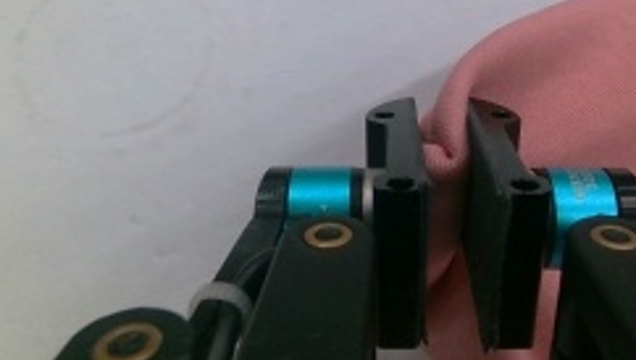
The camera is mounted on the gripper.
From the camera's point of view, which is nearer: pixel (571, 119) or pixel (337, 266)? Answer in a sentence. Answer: Pretty sure it's pixel (337, 266).
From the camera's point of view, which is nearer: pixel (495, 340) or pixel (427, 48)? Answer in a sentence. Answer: Pretty sure it's pixel (495, 340).
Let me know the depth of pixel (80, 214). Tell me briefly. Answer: Depth: 139 millimetres.
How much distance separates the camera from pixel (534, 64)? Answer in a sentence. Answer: I'd estimate 130 millimetres.
